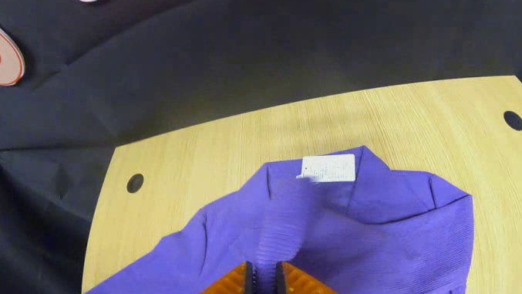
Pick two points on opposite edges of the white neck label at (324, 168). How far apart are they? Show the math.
Physical size ~ 8.5 cm
Edge pixels: (301, 169), (354, 167)
Size in pixels = sqrt((354 - 301)**2 + (169 - 167)**2) = 53 px
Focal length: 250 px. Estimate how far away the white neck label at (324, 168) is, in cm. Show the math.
Distance = focal length * physical size / size in pixels = 250 * 8.5 / 53 = 40.1 cm
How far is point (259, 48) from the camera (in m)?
0.326
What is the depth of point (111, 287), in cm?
37.5
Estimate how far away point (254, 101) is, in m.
0.477
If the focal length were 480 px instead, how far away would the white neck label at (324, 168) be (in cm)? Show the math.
Distance = focal length * physical size / size in pixels = 480 * 8.5 / 53 = 77.0 cm
